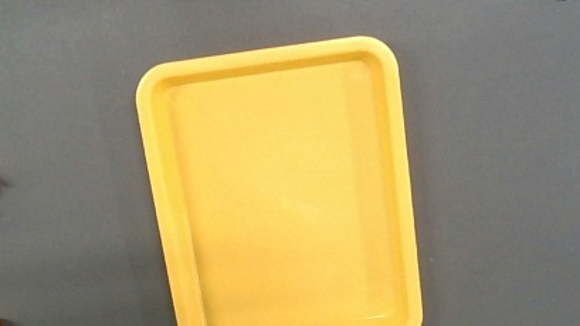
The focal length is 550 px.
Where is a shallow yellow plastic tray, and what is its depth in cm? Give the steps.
Position in the image: (389, 98)
Opposite edges: (157, 219), (411, 187)
Apparent size = √((411 - 157)² + (219 - 187)²) = 256 px
Real size ≈ 26.6 cm
Distance from the camera = focal length · real size / apparent size = 550 · 26.6 / 256 = 57.1 cm
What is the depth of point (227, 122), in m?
0.585
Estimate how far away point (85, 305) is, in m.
0.633
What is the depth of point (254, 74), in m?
0.574
